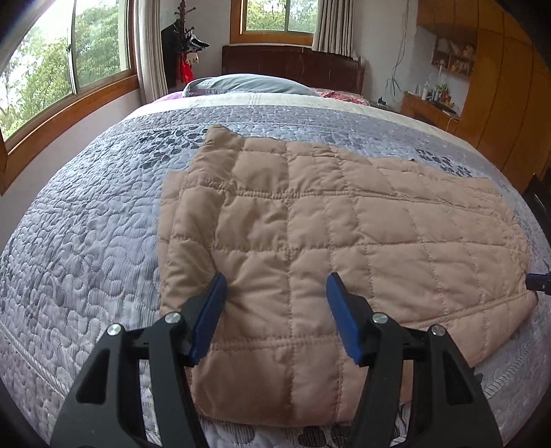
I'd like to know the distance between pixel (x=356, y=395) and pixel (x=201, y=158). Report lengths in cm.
20.0 centimeters
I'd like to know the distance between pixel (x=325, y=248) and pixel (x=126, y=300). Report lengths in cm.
15.9 centimeters
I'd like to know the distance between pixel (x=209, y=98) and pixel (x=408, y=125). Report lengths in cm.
64.7 centimeters
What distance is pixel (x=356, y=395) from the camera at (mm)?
74 millimeters
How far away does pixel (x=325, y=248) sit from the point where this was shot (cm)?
12.6 centimeters
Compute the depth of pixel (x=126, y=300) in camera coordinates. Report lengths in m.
0.130 meters
